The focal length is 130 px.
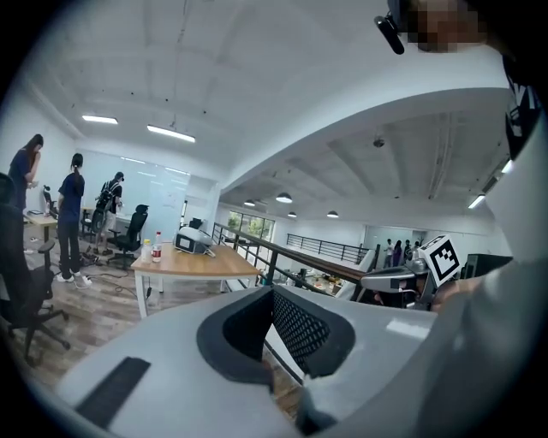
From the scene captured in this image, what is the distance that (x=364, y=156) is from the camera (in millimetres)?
2930

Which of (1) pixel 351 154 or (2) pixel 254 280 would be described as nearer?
(2) pixel 254 280

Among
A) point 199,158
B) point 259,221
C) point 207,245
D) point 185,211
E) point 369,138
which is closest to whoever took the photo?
point 207,245

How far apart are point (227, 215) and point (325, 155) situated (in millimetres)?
5895

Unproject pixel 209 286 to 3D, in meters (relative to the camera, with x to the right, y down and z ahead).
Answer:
(-1.090, 1.124, 1.940)

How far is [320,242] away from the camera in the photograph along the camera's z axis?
273.84 inches

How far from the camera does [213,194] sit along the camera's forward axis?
433.4 centimetres

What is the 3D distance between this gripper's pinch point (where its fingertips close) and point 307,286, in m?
1.02

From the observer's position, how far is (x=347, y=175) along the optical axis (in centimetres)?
420.6

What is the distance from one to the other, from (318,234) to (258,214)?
3775mm

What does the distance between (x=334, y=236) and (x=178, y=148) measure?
25.754ft

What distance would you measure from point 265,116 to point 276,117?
743 mm

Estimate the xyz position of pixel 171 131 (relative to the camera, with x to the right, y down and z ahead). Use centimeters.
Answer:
(-234.9, -207.2, 217.6)

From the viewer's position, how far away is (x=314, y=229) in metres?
7.40

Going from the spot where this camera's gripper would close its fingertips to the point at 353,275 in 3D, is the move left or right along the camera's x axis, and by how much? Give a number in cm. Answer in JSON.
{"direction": "right", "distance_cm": 48.7}

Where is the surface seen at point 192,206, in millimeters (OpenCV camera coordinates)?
(-4156, -717, 5994)

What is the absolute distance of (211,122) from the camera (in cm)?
290.1

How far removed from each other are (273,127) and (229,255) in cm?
216.0

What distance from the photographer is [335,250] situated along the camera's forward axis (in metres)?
6.54

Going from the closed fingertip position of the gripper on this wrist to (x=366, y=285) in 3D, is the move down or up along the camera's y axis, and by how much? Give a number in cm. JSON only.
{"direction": "down", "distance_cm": 7.0}

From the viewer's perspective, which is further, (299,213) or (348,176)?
(299,213)

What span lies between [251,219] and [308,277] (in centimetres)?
515.6

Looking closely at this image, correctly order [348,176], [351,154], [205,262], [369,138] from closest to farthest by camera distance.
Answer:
1. [205,262]
2. [369,138]
3. [351,154]
4. [348,176]

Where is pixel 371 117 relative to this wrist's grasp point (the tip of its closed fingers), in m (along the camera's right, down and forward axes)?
(0.776, -0.880, 0.612)

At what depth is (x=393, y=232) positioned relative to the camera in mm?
5070

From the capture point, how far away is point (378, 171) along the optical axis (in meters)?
3.32
